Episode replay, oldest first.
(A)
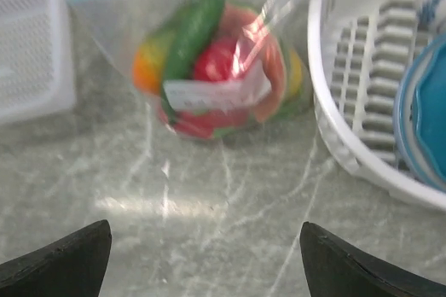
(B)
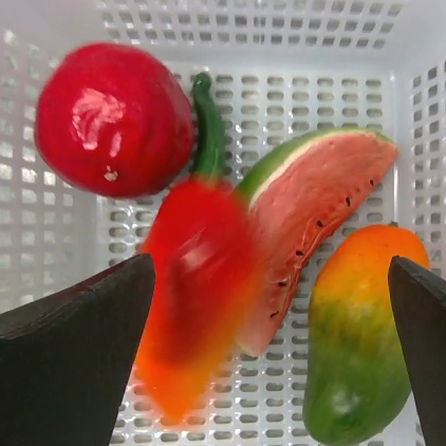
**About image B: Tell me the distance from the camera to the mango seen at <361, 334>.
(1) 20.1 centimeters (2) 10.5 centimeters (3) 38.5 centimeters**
(1) 20.1 centimeters

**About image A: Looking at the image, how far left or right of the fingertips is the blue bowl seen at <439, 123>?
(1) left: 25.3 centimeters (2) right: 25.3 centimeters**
(2) right: 25.3 centimeters

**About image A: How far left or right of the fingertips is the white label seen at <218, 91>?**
Right: 0.6 centimeters.

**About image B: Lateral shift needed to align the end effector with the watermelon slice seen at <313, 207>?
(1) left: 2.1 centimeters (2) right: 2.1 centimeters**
(2) right: 2.1 centimeters

